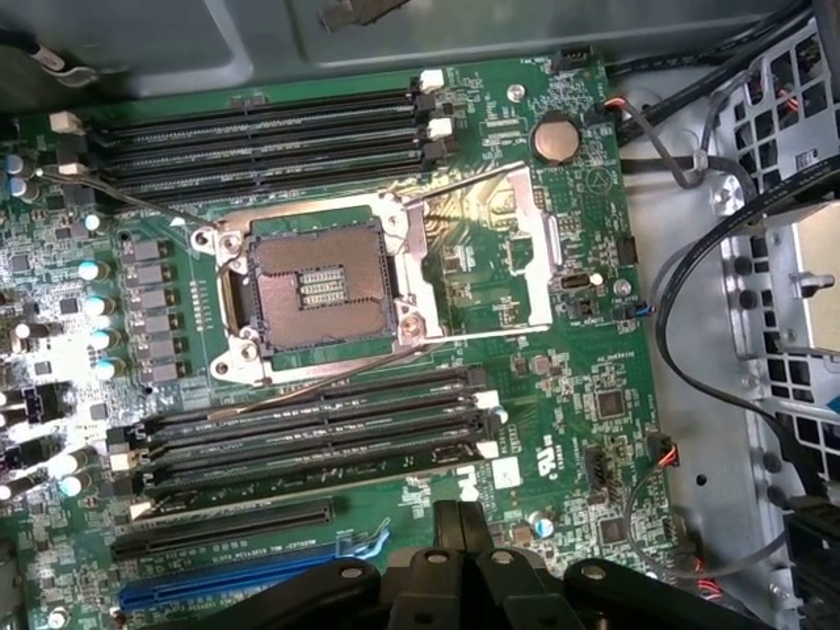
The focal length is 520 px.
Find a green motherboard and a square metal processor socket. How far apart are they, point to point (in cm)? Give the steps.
Green motherboard: at (462, 314), depth ≈ 23.5 cm
Square metal processor socket: at (322, 282), depth ≈ 22.7 cm
Difference across the image ≈ 6.4 cm
Depth difference = 23.5 - 22.7 = 0.8 cm
Distance = sqrt(difference across the image^2 + depth difference^2) = sqrt(6.4^2 + 0.8^2) = 6.4 cm
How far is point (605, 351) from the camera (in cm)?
24.0
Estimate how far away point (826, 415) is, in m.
0.22
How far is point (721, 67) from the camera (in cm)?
24.5
